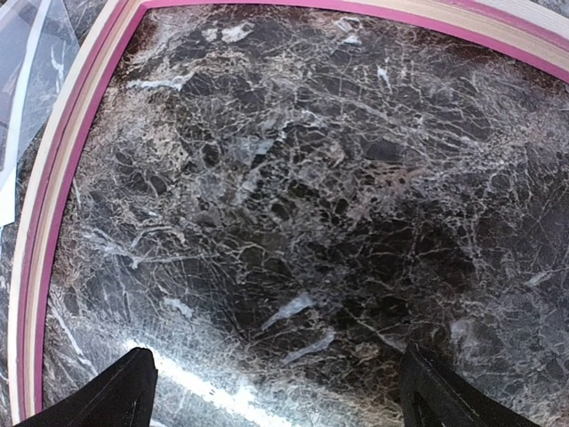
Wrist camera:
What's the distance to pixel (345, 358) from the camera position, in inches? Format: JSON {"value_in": 4.0}
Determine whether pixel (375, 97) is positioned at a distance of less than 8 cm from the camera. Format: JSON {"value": false}
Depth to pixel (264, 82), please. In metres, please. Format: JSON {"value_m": 0.123}
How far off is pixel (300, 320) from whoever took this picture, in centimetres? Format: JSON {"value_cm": 10.9}
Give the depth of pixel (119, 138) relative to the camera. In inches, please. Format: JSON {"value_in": 5.7}
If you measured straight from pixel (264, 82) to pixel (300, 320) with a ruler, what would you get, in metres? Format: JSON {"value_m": 0.098}
